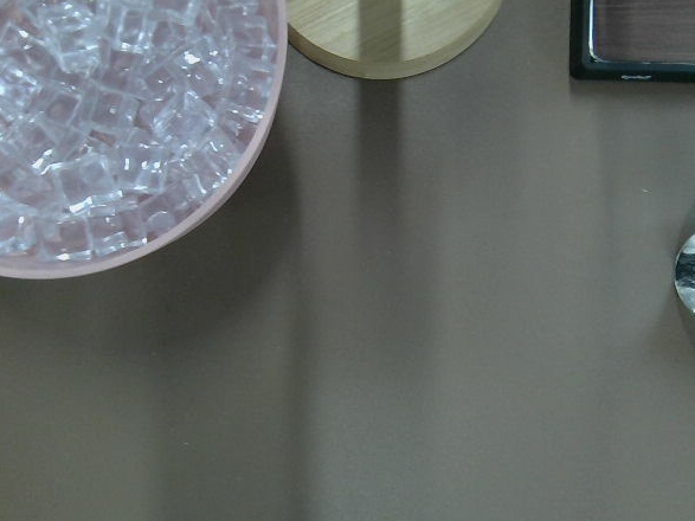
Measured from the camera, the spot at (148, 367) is thirteen inches away.
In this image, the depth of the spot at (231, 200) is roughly thirteen inches.
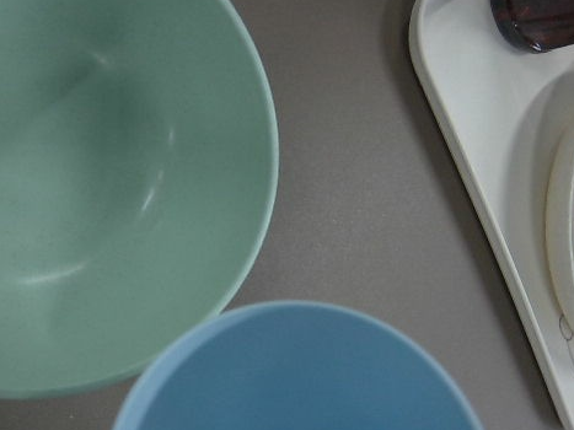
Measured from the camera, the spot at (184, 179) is eight inches away.
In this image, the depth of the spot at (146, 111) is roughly eight inches.
